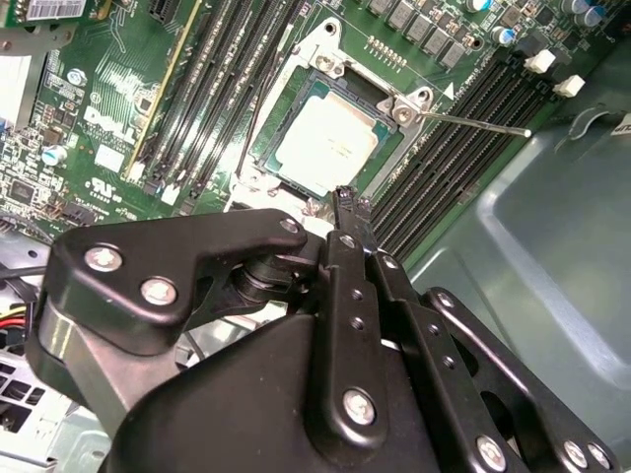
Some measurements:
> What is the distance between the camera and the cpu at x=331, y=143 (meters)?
0.198
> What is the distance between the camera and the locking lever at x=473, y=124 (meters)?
0.155
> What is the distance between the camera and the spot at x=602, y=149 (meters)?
0.171
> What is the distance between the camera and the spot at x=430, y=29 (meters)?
0.178
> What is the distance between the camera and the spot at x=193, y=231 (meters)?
0.093
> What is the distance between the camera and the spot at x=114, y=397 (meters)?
0.061
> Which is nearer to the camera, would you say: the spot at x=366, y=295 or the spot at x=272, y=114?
spot at x=366, y=295
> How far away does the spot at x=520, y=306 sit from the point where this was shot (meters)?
0.167
